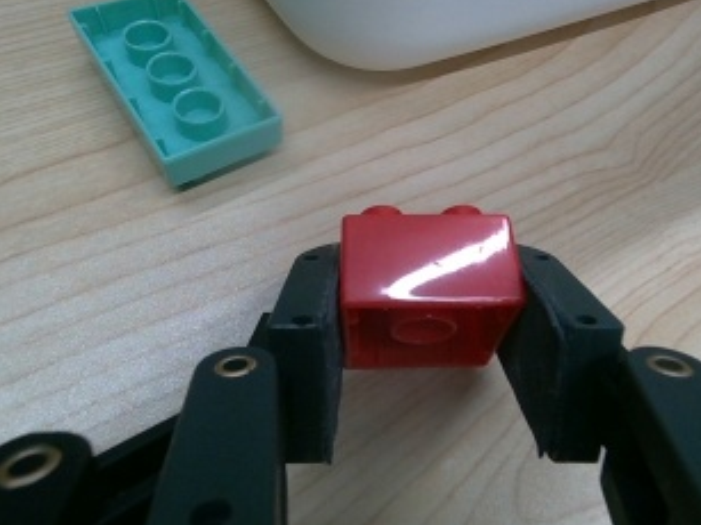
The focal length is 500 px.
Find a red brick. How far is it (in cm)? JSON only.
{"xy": [430, 291], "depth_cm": 7.9}
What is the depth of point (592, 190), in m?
0.147
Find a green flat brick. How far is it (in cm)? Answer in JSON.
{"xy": [174, 85], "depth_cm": 12.9}
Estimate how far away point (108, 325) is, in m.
0.107
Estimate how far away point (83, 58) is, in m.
0.147
